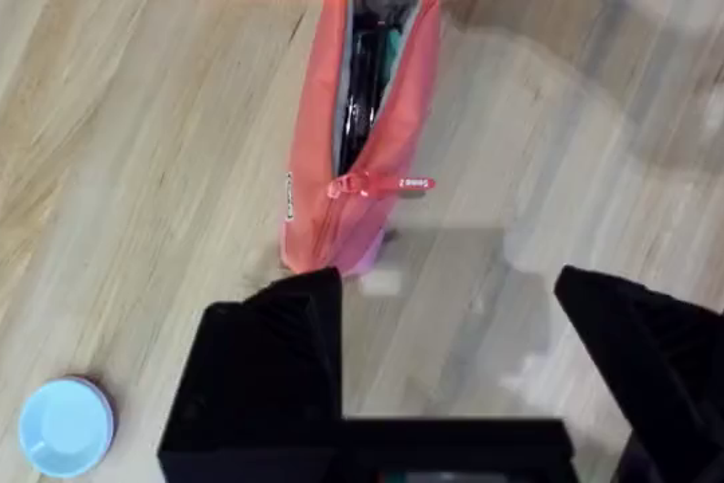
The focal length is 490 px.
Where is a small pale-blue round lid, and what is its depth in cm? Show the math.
Position in the image: (65, 428)
Edges: (18, 426), (115, 426)
Size in pixels = 115 − 18 = 97 px
Real size ≈ 8.5 cm
Depth = focal length × real size / size in pixels = 490 × 8.5 / 97 = 42.9 cm
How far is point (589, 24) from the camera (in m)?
0.402
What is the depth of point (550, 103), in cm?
40.1
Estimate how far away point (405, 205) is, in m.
0.407
